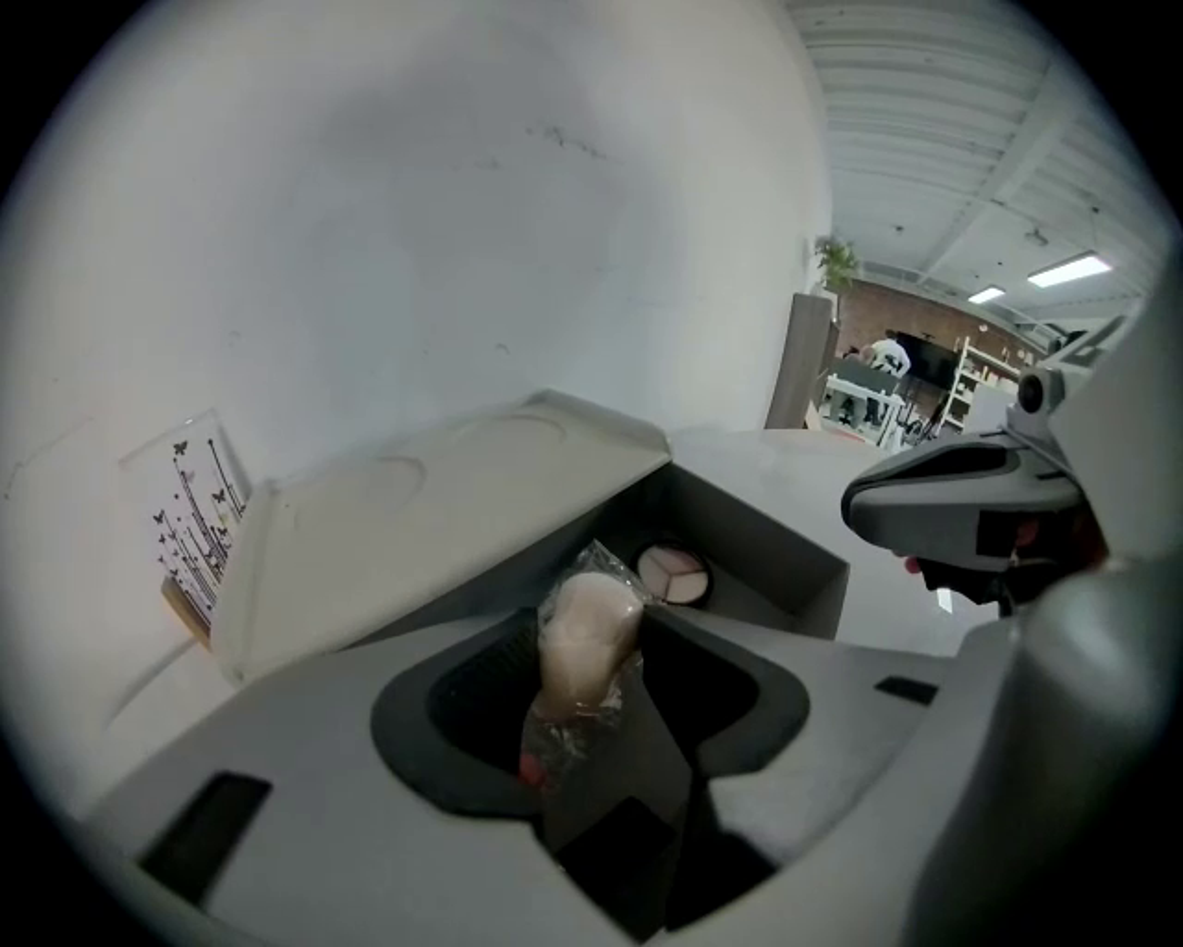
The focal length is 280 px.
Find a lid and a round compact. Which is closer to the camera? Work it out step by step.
Lid: pixel (342, 550), depth ≈ 9.7 cm
Round compact: pixel (675, 574), depth ≈ 15.1 cm
Comparison: 9.7 < 15.1
Closer: lid
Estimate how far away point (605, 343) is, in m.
0.28
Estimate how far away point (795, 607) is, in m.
0.14
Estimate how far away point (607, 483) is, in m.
0.15
